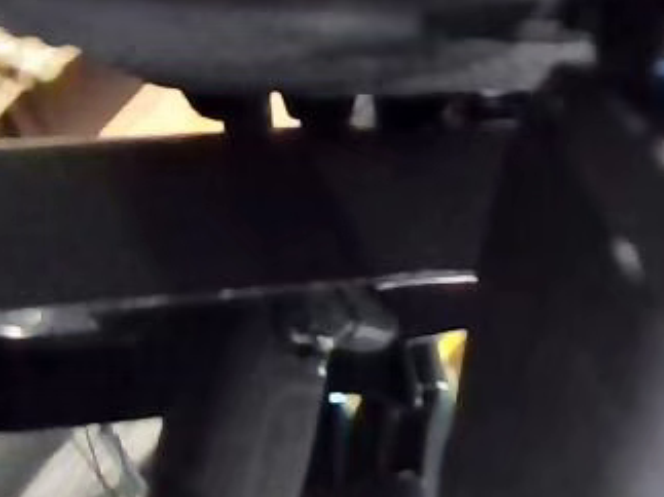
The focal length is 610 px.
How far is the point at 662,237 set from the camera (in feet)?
0.147

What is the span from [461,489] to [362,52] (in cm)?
4.9

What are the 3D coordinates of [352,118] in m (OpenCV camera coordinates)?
(0.003, -0.022, 0.101)

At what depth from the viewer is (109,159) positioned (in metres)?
0.093

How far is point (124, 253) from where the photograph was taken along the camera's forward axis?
89 mm

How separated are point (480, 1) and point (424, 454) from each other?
180 mm

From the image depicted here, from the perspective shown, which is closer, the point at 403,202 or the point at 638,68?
the point at 638,68

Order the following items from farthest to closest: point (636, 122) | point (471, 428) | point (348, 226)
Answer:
point (348, 226)
point (471, 428)
point (636, 122)

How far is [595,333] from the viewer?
5.0 cm

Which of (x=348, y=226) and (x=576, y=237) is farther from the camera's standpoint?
(x=348, y=226)

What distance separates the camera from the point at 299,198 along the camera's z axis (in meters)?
0.094

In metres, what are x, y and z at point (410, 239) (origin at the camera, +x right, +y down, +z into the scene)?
(0.012, -0.001, 0.094)

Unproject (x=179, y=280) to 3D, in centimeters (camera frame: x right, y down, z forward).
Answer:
(-2.1, 0.4, 8.8)

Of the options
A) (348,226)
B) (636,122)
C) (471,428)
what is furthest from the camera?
(348,226)

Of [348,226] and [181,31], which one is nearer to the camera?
[181,31]

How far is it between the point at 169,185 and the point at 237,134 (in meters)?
0.014

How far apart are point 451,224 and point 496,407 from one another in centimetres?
3.9

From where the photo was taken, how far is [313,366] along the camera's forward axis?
16.1 centimetres

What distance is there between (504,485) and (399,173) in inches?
2.00

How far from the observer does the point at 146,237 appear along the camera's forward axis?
0.090m

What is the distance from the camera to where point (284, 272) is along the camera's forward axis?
0.293 ft

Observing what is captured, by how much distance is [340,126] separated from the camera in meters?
0.100

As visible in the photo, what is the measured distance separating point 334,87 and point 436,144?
0.029 metres
